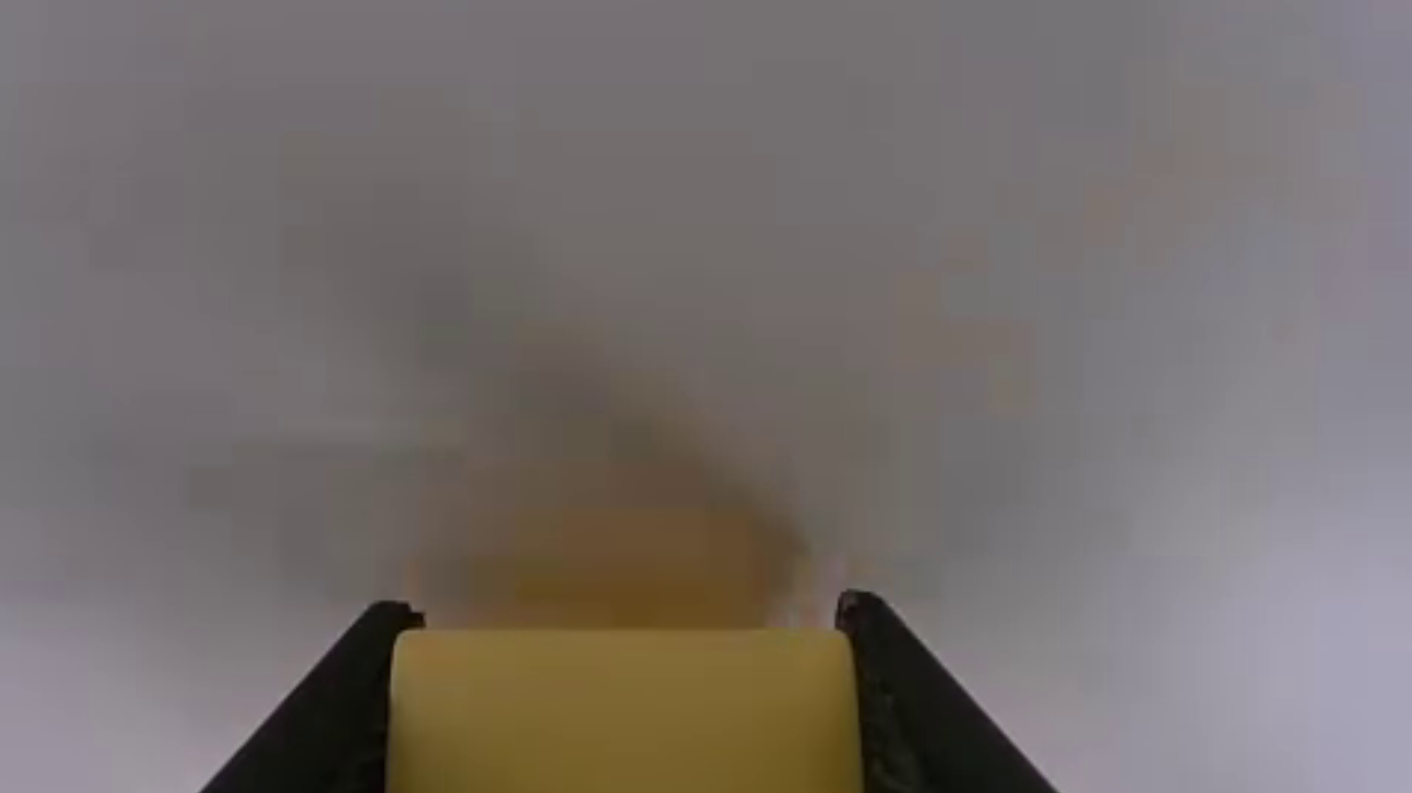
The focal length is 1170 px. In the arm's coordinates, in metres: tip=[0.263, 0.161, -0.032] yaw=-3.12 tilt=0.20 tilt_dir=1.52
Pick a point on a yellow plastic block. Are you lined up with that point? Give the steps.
Yellow plastic block: at (623, 791)
Spot straight below the gripper: (621, 663)
Error right in the image ~ 0.001 m
Error up in the image ~ 0.007 m (measured parallel to the ground, though from here the point appears below the landing spot)
Image right, in the arm's axes = (cos(yaw), sin(yaw)) = (cos(-3.12), sin(-3.12)) = (-1.000, -0.022)
Image up, in the arm's axes = (-sin(yaw), cos(yaw)) = (0.022, -1.000)
Move = error right * image right + error up * image up = 0.001 * (-1.000, -0.022) + 0.007 * (0.022, -1.000) = (-0.001, -0.007) m
Target = tip + move = (0.263, 0.161) + (-0.001, -0.007) = (0.262, 0.154) m
Length of the move = sqrt((-0.001)**2 + (-0.007)**2) = 0.007 m
Lined up (within 0.02 m)? 0.007 < 0.02, so yes
